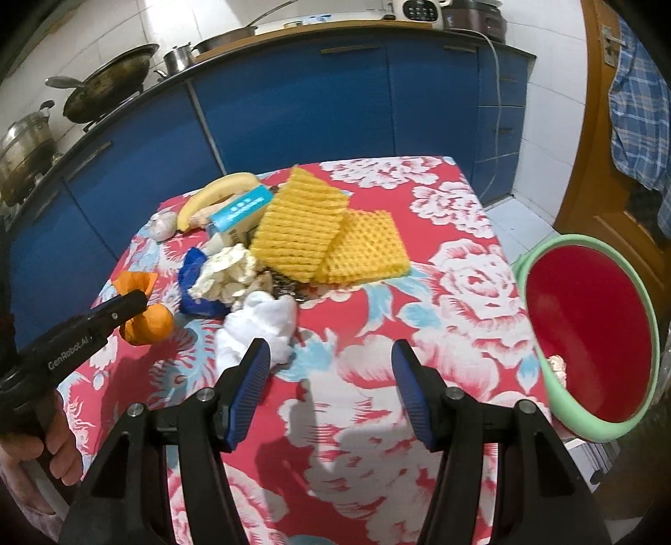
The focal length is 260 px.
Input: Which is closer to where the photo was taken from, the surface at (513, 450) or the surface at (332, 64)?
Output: The surface at (513, 450)
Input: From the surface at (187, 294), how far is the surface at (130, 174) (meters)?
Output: Approx. 0.467 meters
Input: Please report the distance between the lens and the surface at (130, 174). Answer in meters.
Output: Approx. 0.418 meters
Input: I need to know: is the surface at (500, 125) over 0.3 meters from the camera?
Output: Yep
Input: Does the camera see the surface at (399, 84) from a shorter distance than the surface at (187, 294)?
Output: Nope
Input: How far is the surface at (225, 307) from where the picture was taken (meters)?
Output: Approx. 0.206 meters
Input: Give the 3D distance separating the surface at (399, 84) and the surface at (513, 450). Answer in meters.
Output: Approx. 0.754 meters
